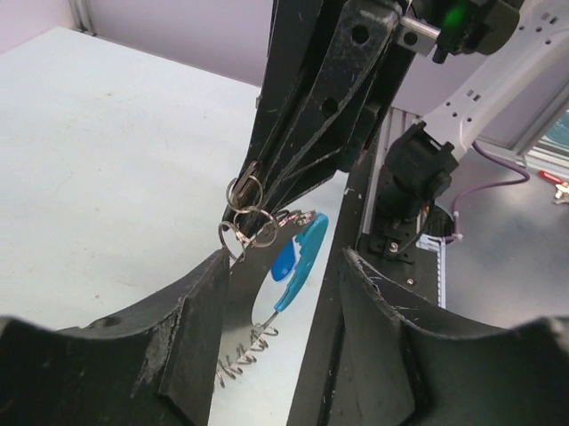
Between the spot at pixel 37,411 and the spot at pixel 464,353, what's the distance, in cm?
5.4
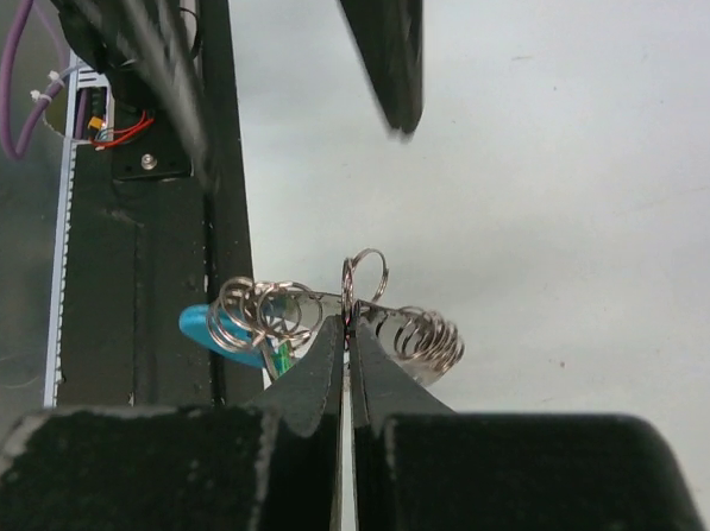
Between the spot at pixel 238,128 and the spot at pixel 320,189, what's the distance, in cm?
10.8
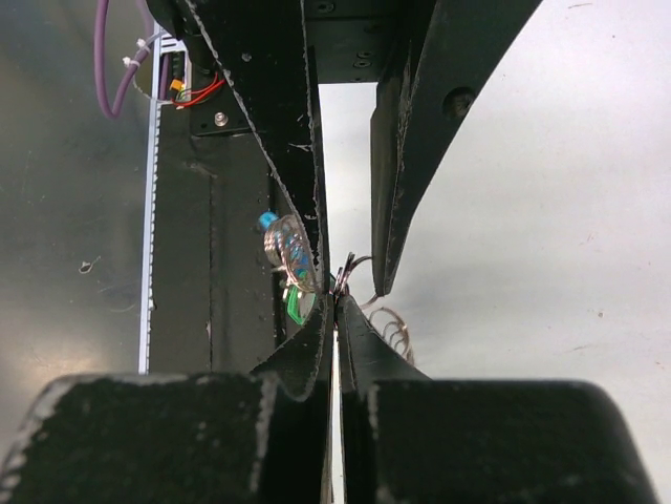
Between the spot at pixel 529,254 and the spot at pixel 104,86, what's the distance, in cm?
48.3
